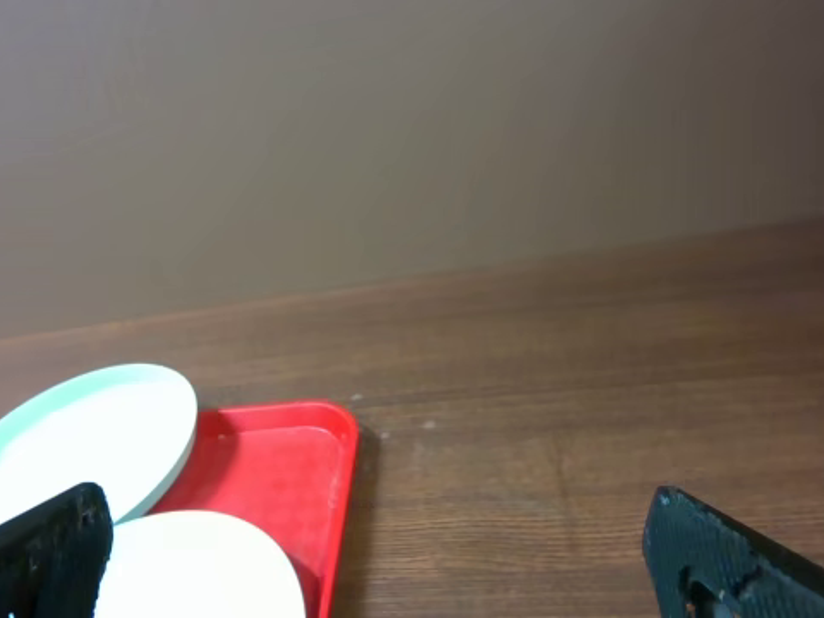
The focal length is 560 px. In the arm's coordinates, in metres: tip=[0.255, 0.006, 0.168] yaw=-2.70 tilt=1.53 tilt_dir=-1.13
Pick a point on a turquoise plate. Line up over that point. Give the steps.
Turquoise plate: pixel (66, 450)
Spot straight below the gripper: below the picture
Gap right in the picture ~ -0.275 m
Gap up in the picture ~ 0.261 m
Picture right, in the arm's axes = (cos(yaw), sin(yaw)) = (cos(-2.70), sin(-2.70)) = (-0.904, -0.427)
Picture up, in the arm's axes = (-sin(yaw), cos(yaw)) = (0.427, -0.904)
Move = gap right * picture right + gap up * picture up = -0.275 * (-0.904, -0.427) + 0.261 * (0.427, -0.904) = (0.360, -0.119) m
New position = tip + move = (0.255, 0.006) + (0.360, -0.119) = (0.615, -0.113) m
Length of the move = sqrt(0.360**2 + (-0.119)**2) = 0.379 m
Lined up to begin with (within 0.02 m)? 0.379 >= 0.02, so no
